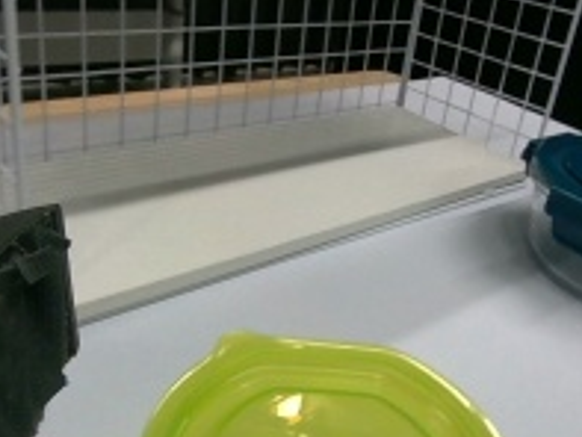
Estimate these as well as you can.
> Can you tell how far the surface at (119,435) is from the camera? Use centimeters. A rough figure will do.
25cm
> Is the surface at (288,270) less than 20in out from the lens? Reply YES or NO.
YES
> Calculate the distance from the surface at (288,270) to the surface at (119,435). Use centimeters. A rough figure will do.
14cm
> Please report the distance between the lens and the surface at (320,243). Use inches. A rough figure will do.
15in
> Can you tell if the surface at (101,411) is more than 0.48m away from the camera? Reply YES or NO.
NO
